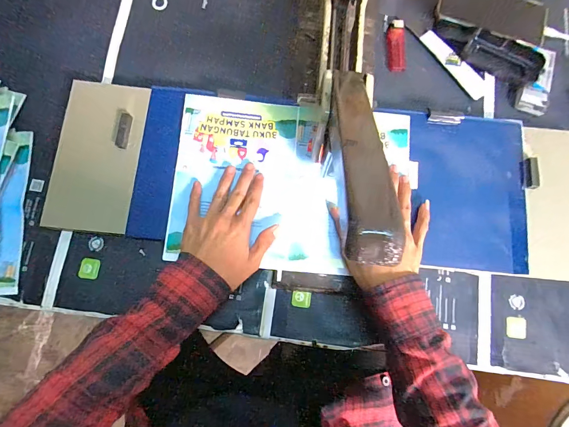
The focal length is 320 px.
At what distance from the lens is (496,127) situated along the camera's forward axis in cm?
44.1

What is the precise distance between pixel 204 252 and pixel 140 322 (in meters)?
0.091

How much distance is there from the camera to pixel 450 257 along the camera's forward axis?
430mm

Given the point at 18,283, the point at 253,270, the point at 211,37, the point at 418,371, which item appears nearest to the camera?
the point at 418,371

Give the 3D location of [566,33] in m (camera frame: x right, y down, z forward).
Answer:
(0.446, -0.286, 0.507)

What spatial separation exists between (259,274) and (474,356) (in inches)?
11.65

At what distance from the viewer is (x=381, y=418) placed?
17.55 inches

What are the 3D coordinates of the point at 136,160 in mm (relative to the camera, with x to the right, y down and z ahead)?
(-196, -70, 425)

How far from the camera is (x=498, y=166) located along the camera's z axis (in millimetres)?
433

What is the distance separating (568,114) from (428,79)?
21.3 cm

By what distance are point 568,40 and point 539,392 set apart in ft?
2.369

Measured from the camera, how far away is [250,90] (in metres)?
0.446

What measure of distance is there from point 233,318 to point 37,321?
1125mm

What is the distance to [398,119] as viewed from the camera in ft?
1.453

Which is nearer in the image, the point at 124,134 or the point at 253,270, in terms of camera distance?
the point at 253,270

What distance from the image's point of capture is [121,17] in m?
0.494

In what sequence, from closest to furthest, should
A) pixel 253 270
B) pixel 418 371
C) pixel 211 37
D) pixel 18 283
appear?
pixel 418 371
pixel 253 270
pixel 18 283
pixel 211 37

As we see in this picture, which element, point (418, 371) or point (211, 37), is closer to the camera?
point (418, 371)

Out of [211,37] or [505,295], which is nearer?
[505,295]

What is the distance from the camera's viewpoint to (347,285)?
0.401 meters

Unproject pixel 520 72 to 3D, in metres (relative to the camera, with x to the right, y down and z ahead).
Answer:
(0.346, -0.207, 0.469)

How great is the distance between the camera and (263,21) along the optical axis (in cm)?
48.0

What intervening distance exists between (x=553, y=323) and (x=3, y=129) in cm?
77.7
